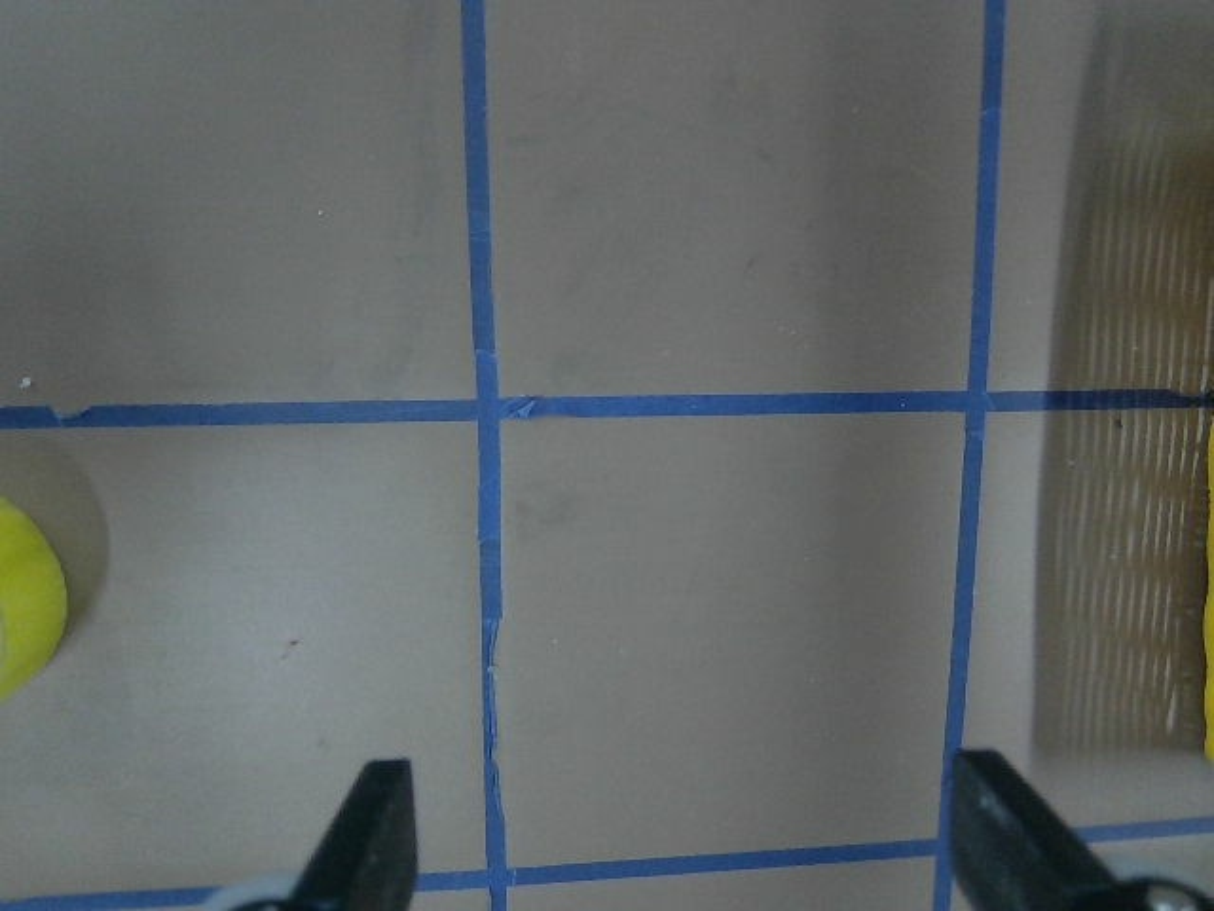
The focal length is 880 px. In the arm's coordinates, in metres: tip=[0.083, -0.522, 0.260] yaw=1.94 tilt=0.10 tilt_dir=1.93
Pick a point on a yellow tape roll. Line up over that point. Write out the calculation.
Yellow tape roll: pixel (31, 574)
Spot straight below the gripper: (584, 527)
Error right in the image: about -0.239 m
Error up in the image: about -0.007 m
Image right, in the arm's axes = (cos(yaw), sin(yaw)) = (cos(1.94), sin(1.94)) = (-0.361, 0.933)
Image up, in the arm's axes = (-sin(yaw), cos(yaw)) = (-0.933, -0.361)
Move = error right * image right + error up * image up = -0.239 * (-0.361, 0.933) + (-0.007) * (-0.933, -0.361) = (0.093, -0.220) m
New position = tip + move = (0.083, -0.522) + (0.093, -0.220) = (0.176, -0.742) m
Length of the move = sqrt(0.093^2 + (-0.220)^2) = 0.239 m
Lined up before the move (within 0.02 m)? 0.239 >= 0.02, so no
